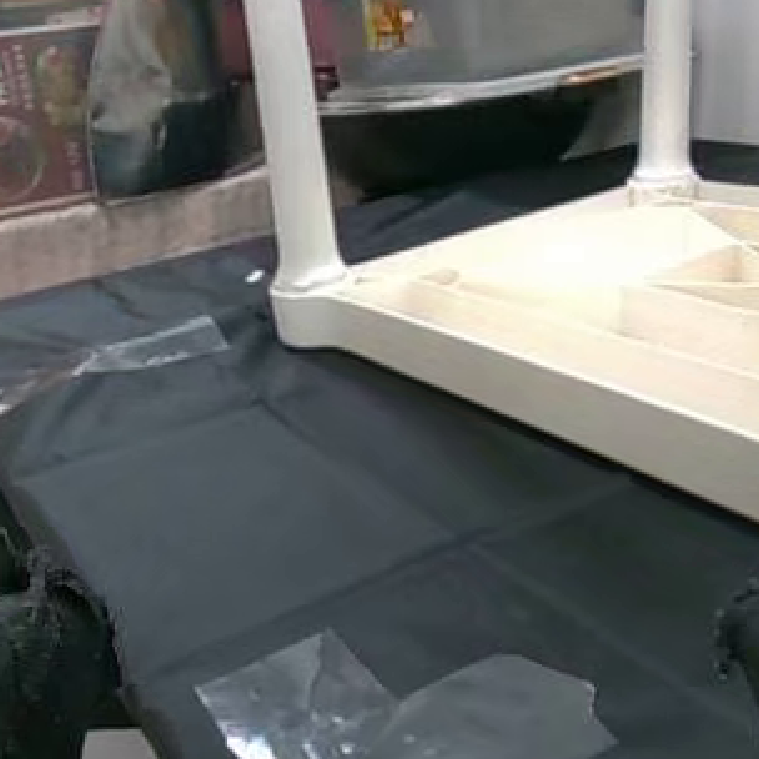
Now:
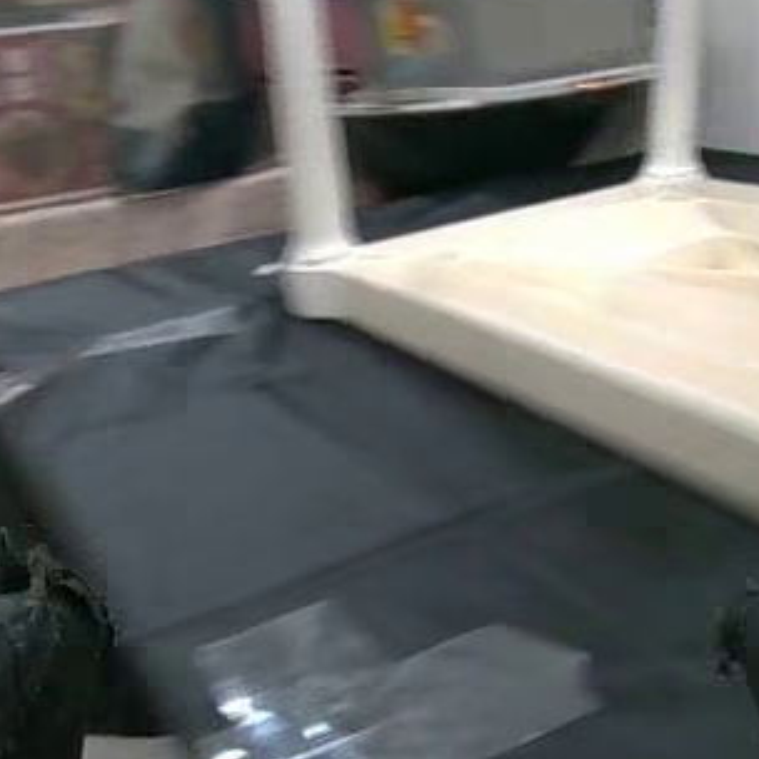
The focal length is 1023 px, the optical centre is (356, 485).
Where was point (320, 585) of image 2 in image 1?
[322, 614]
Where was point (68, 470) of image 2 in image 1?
[57, 496]
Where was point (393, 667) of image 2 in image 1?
[398, 704]
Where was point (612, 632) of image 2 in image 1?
[626, 660]
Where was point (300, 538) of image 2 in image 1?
[299, 564]
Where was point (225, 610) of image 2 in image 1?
[224, 645]
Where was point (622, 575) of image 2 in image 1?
[633, 597]
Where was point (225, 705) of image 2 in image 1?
[229, 747]
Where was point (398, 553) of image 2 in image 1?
[400, 578]
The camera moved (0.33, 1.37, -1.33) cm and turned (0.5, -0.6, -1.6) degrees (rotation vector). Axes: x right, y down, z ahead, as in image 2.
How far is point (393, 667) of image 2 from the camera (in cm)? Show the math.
Match in image 1: (398, 704)
Lens distortion: small
Corrected for the turn = (398, 704) rotated by (-0.5, 0.6, 1.6) degrees = (403, 715)
Disparity in y = 715 - 667 = 48 px
Pixels from centre = 715 - 485 = 230 px
Depth = (focal length · move down - pixels from centre · move ahead) / disparity = (1023 · 1.37 - 230 · (-1.33)) / 48 = (1401.51 - (-305.9)) / 48 = 1707.41 / 48 = 35.6 cm
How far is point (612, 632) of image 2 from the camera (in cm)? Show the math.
Match in image 1: (626, 660)
Lens distortion: small
Corrected for the turn = (626, 660) rotated by (-0.5, 0.6, 1.6) degrees = (633, 677)
Disparity in y = 677 - 632 = 45 px
Pixels from centre = 677 - 485 = 192 px
Depth = (focal length · move down - pixels from centre · move ahead) / disparity = (1023 · 1.37 - 192 · (-1.33)) / 45 = (1401.51 - (-255.36)) / 45 = 1656.87 / 45 = 36.8 cm
